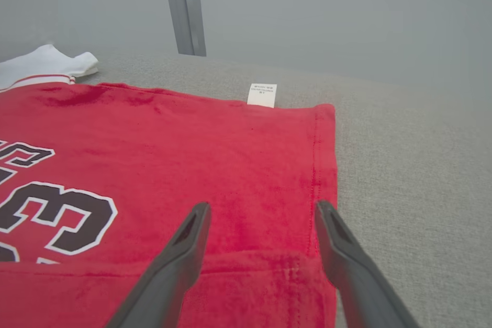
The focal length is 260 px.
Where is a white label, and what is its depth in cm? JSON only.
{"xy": [262, 90], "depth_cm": 27.3}
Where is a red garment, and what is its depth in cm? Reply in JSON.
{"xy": [97, 159], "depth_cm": 18.9}
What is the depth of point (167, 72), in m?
0.309
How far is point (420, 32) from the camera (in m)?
0.497
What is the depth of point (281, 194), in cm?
17.7
